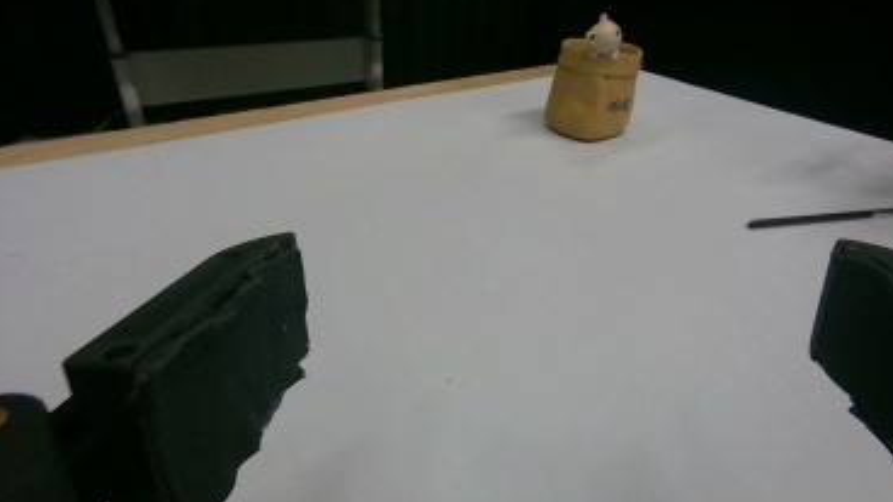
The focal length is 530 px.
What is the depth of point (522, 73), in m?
0.747
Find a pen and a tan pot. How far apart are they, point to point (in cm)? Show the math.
Pen: at (818, 219), depth ≈ 38.6 cm
Tan pot: at (590, 103), depth ≈ 46.3 cm
Difference across the image ≈ 18.8 cm
Depth difference = 46.3 - 38.6 = 7.7 cm
Straight-line distance = sqrt(difference across the image^2 + depth difference^2) = sqrt(18.8^2 + 7.7^2) = 20.3 cm
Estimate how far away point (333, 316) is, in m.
0.248
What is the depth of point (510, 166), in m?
0.418
